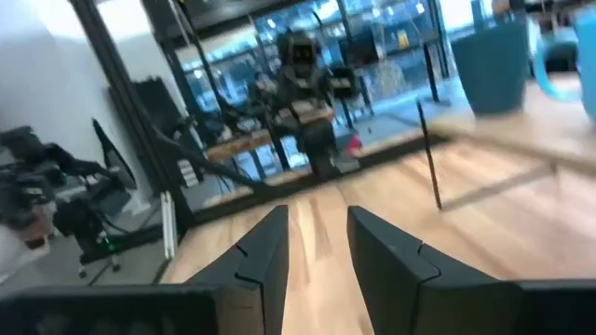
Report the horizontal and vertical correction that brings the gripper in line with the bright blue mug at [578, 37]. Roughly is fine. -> Right: 0.22 m, up: 0.07 m
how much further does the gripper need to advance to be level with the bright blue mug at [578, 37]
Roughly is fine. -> Roughly 0.17 m
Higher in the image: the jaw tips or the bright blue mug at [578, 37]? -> The bright blue mug at [578, 37]
